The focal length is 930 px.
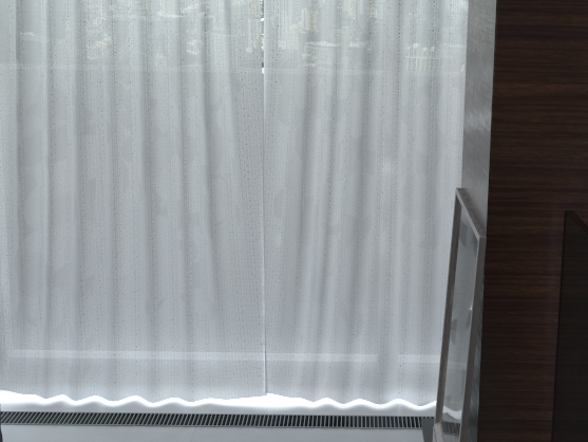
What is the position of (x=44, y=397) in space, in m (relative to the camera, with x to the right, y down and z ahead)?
(-1.03, 0.73, 4.05)

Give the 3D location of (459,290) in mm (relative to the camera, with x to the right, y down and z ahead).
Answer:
(426, 178, 2388)

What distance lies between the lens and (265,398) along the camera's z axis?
4062 mm

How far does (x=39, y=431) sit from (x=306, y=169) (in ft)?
4.79

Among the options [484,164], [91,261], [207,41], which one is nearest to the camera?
[484,164]

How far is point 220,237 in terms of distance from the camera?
381cm

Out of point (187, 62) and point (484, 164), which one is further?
point (187, 62)

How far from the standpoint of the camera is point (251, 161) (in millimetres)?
3751

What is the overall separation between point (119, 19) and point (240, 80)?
0.52 meters

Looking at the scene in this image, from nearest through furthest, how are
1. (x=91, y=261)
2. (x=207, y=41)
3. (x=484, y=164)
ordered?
1. (x=484, y=164)
2. (x=207, y=41)
3. (x=91, y=261)

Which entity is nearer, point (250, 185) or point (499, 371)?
point (499, 371)

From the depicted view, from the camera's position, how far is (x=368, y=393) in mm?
3977

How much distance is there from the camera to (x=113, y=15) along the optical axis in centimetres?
363

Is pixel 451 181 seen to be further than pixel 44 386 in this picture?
No

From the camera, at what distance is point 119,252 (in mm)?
3871

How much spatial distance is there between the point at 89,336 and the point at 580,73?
2.63 m

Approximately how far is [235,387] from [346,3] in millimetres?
1655

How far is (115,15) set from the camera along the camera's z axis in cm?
363

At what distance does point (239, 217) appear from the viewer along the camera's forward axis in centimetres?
382

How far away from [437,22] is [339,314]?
49.9 inches

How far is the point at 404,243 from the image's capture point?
3829mm

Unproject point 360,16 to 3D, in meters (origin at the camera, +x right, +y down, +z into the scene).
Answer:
(0.26, -0.80, 3.59)

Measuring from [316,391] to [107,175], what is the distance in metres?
1.24
